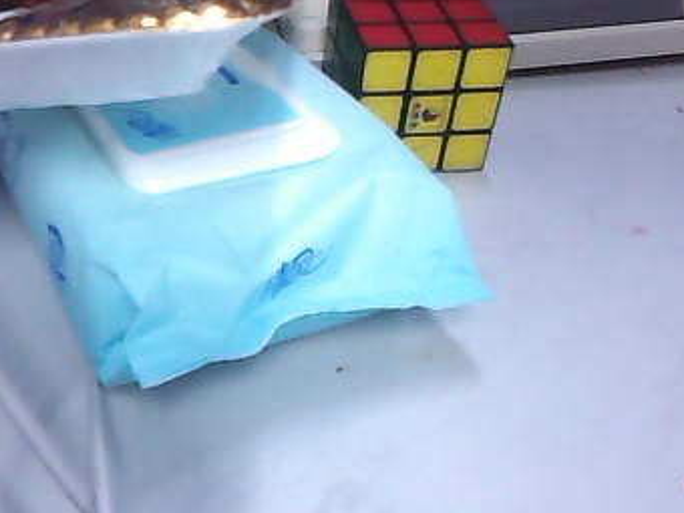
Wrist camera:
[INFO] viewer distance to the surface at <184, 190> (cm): 25.7
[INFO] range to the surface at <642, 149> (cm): 38.2
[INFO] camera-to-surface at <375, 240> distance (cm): 26.1
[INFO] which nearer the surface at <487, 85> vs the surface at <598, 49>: surface at <487, 85>
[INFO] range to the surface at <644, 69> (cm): 43.2
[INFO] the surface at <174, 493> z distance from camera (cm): 24.0
